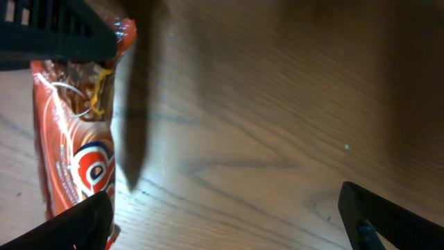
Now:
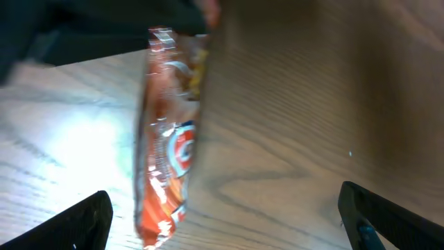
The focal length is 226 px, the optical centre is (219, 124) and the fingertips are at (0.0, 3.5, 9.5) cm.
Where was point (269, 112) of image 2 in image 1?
[256, 96]
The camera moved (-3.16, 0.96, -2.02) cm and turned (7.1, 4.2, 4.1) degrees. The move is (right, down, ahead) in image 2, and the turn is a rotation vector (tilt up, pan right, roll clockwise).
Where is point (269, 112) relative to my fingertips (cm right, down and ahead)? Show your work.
Match in image 1: (256, 96)
Lens distortion: small
Corrected for the turn = (256, 96) rotated by (-7.1, -4.2, -4.1) degrees = (238, 122)
Shift in x = 238 - 269 = -31 px
Pixels from centre = 238 - 219 = 19 px
Depth = (focal length · move right - pixels from centre · move ahead) / shift = (226 · (-3.16) - 19 · (-2.02)) / (-31) = (-714.16 - (-38.38)) / (-31) = -675.78 / (-31) = 21.8 cm
Right of the camera = (x - centre x) · depth / focal length = (269 - 219) · 21.8 / 226 = 4.8 cm
Down from the camera = (y - centre y) · depth / focal length = (112 - 124) · 21.8 / 226 = -1.2 cm
Offset = (right, down, depth) - fingertips = (4.8, -1.2, 21.8) - (0.0, 3.5, 9.5) = (4.8, -4.7, 12.3) cm
Between the fingers? no
